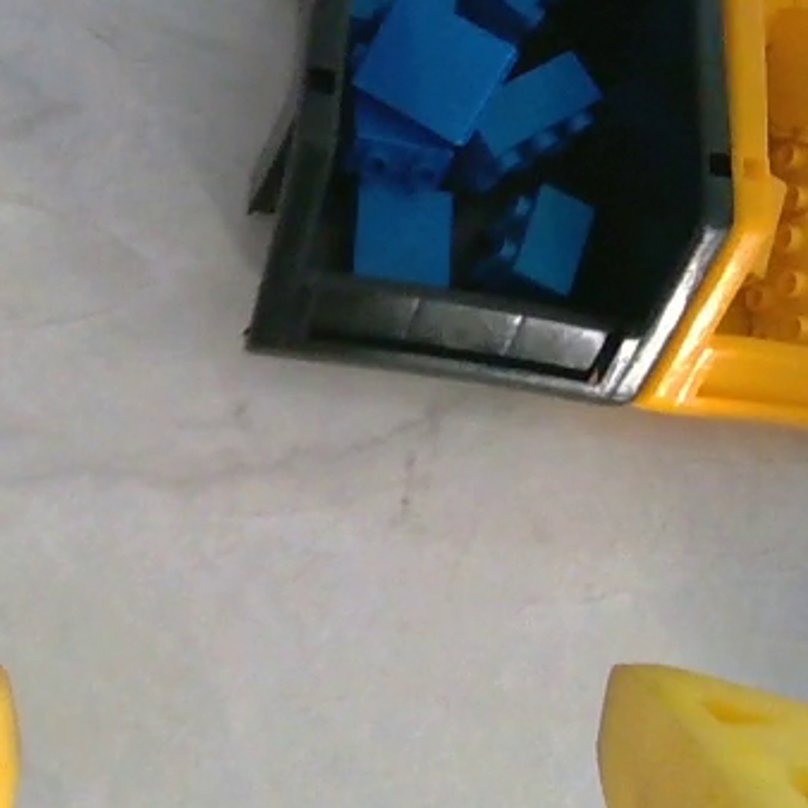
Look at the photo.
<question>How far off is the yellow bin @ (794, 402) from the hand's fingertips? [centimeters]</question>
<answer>25.3</answer>
